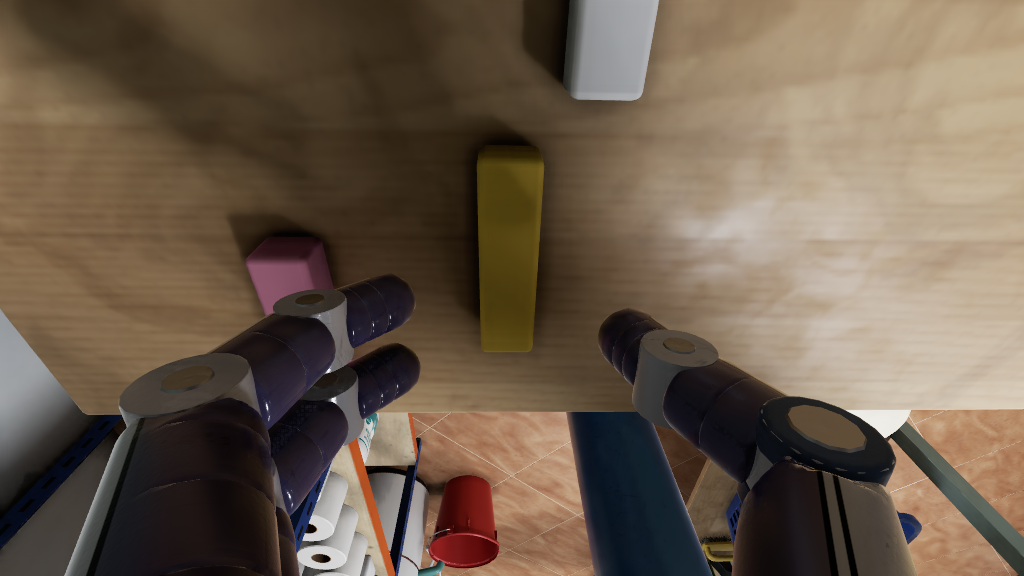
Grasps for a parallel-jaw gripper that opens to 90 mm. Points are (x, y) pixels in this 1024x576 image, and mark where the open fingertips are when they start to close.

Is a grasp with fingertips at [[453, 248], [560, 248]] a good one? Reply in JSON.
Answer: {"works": true}

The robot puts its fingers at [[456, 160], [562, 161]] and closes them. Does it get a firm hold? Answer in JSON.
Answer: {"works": true}

